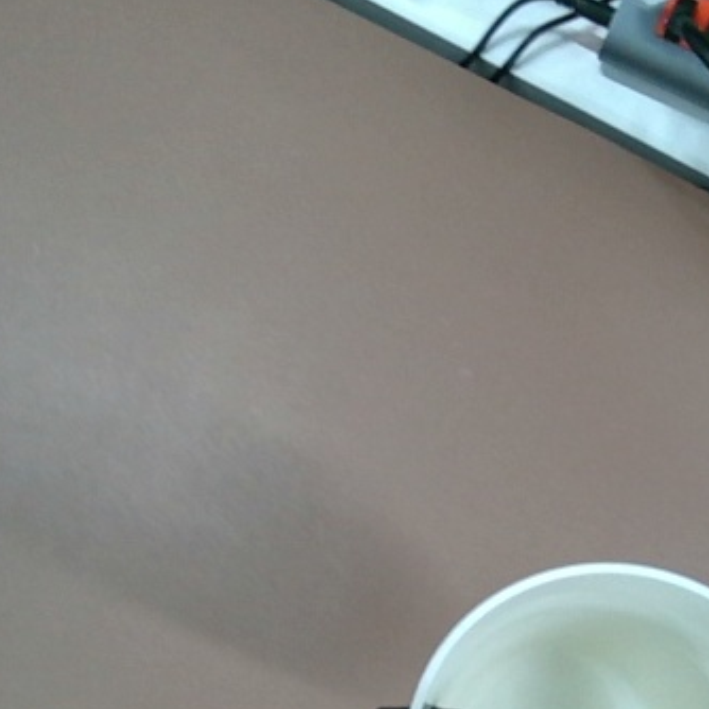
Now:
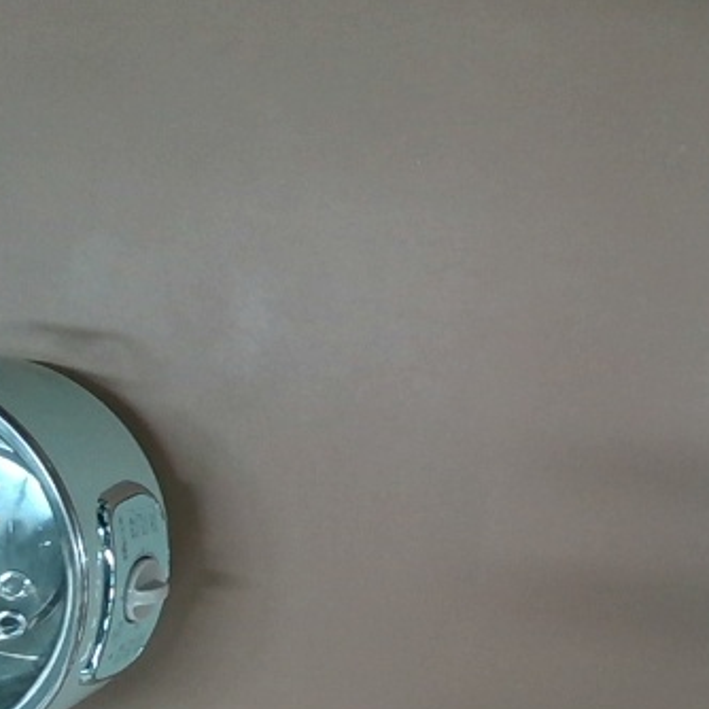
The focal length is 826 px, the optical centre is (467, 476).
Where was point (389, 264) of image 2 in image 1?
out of view
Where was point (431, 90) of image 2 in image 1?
[102, 149]
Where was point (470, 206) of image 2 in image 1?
[92, 347]
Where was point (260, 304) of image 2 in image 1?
out of view
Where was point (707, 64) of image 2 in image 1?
[545, 263]
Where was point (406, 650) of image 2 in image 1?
out of view
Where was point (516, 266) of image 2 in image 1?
[133, 468]
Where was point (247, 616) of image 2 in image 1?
out of view
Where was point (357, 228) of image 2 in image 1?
out of view
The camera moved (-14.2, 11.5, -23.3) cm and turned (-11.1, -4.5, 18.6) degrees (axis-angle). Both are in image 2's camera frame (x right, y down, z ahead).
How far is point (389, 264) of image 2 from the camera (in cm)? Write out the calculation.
Same point in image 1: out of view, so can't triangulate
Depth ≈ 55.9 cm
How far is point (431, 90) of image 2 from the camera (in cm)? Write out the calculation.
Same point in image 1: (102, 149)
Lens distortion: small
Corrected for the turn = (102, 149) rotated by (11.1, 4.5, -18.6) degrees = (35, 102)
Shift in x = 35 - 431 = -396 px
Pixels from centre = 35 - 467 = -432 px
Depth = (focal length × move right - pixels from centre × move ahead) / shift = (826 × (-14.2) - (-432) × (-23.3)) / (-396) = (-11729.2 - 10065.6) / (-396) = -21794.8 / (-396) = 55.0 cm
